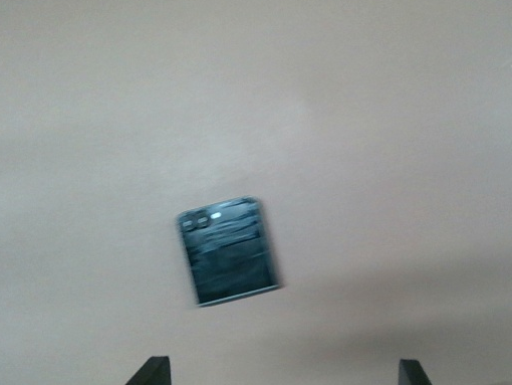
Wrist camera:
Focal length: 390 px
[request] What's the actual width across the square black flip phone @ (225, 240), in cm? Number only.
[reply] 7.4
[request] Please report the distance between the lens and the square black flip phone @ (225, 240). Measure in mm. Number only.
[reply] 348
